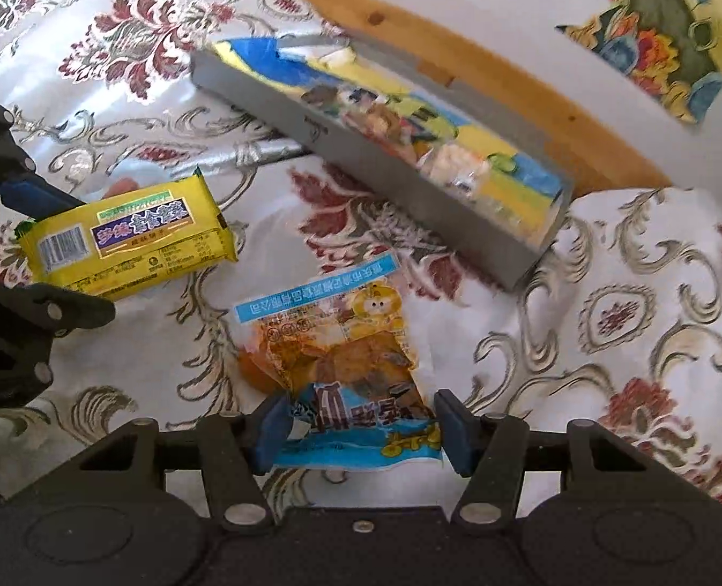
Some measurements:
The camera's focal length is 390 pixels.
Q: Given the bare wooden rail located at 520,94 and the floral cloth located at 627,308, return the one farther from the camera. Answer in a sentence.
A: Between the floral cloth located at 627,308 and the bare wooden rail located at 520,94, the one that lies farther from the camera is the bare wooden rail.
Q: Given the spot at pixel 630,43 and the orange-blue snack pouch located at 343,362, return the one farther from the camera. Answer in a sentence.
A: Between the orange-blue snack pouch located at 343,362 and the spot at pixel 630,43, the one that lies farther from the camera is the spot at pixel 630,43.
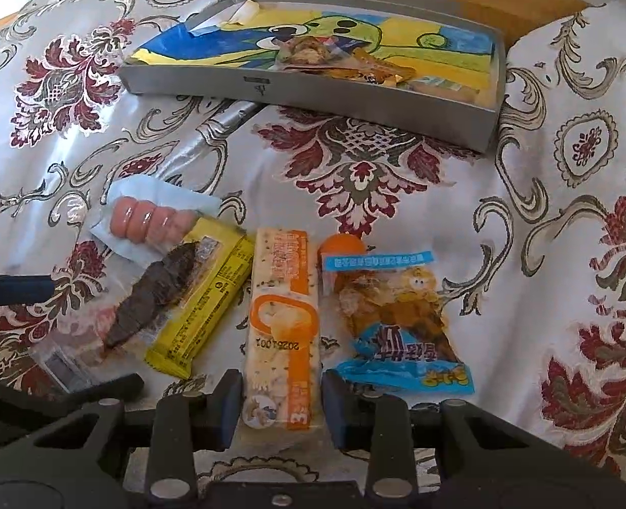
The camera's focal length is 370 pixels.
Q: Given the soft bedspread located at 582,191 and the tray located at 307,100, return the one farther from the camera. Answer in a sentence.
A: Between the tray located at 307,100 and the soft bedspread located at 582,191, the one that lies farther from the camera is the tray.
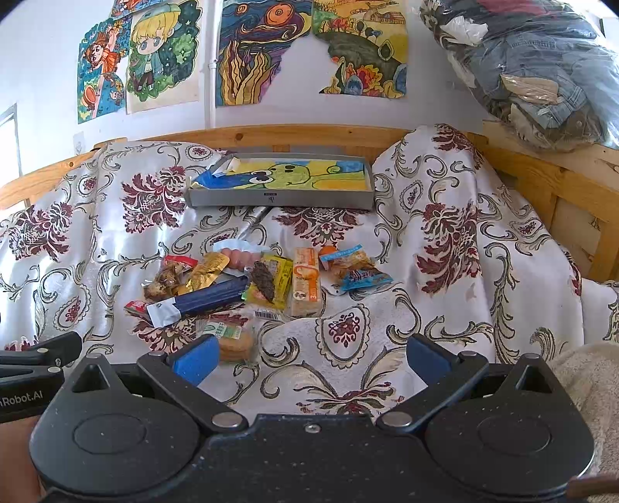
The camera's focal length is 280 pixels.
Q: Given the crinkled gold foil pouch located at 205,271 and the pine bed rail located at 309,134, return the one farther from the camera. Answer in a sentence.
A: Between the pine bed rail located at 309,134 and the crinkled gold foil pouch located at 205,271, the one that lies farther from the camera is the pine bed rail.
